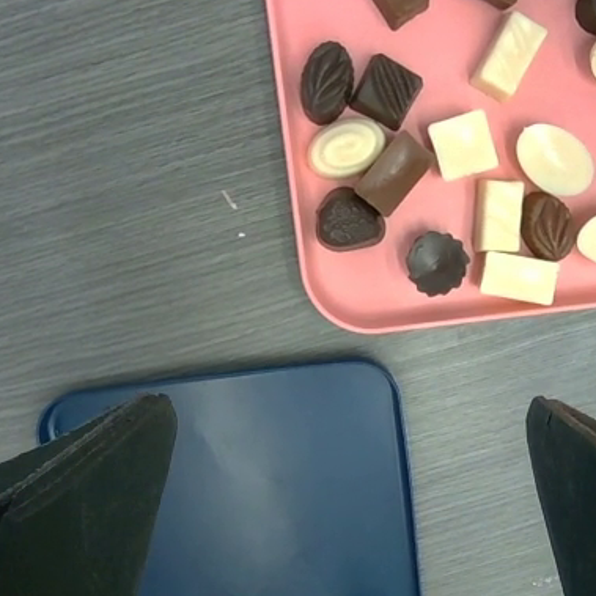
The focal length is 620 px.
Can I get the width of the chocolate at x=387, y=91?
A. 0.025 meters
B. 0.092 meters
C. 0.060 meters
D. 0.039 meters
A
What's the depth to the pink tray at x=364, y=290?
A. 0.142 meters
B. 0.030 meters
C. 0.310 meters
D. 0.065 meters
C
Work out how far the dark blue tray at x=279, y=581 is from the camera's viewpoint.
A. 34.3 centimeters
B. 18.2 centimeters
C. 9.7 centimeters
A
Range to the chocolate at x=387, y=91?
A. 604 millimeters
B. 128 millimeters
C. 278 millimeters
C
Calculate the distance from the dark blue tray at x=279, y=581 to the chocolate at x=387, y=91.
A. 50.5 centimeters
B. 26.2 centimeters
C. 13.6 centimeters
B
